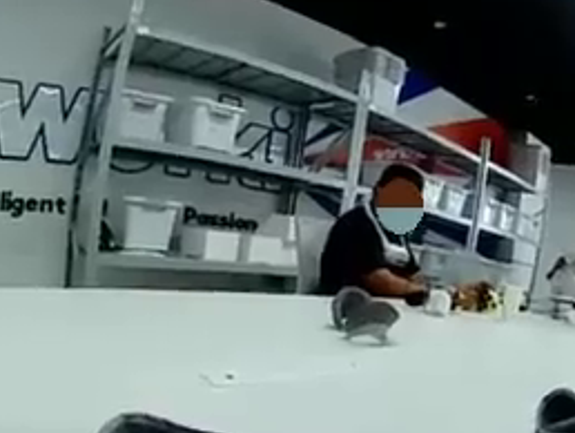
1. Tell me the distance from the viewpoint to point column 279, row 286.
312.6 cm
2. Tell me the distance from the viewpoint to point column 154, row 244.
236.5 cm
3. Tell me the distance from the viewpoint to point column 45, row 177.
238.6 cm
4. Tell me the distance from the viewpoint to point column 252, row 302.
113.6 cm
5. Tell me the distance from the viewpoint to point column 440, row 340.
99.7 cm
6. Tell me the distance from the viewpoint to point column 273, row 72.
257.9 cm
